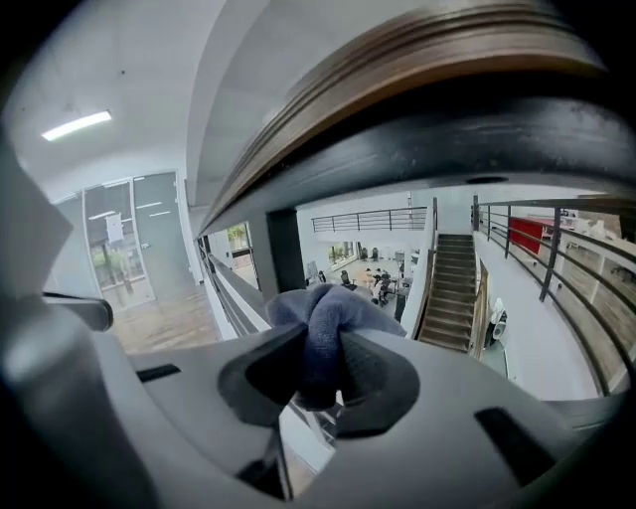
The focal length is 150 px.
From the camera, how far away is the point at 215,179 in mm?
5382

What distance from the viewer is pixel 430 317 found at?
125.95 inches

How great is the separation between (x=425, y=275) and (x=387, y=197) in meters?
4.091

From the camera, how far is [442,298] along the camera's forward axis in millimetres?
3316

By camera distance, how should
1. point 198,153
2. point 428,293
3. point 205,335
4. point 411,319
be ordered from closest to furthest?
point 205,335 < point 198,153 < point 411,319 < point 428,293

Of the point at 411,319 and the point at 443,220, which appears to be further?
the point at 443,220

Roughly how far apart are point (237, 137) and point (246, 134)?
0.306m

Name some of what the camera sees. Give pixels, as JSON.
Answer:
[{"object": "handrail", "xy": [417, 79]}, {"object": "cloth", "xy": [323, 322]}]

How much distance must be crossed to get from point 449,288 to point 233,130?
7.286m

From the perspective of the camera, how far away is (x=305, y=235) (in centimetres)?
912.7

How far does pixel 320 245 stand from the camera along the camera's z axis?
32.740 ft

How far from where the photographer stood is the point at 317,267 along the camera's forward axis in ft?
32.230

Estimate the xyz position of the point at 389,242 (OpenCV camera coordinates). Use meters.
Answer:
(3.061, -0.401, 6.197)

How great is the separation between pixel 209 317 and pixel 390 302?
6264 mm

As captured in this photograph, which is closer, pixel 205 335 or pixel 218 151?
pixel 205 335

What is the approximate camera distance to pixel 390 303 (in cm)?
577.1

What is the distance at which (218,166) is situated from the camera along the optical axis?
14.756ft

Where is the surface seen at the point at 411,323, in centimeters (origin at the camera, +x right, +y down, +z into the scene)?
(177.8, 138.5, 244.4)
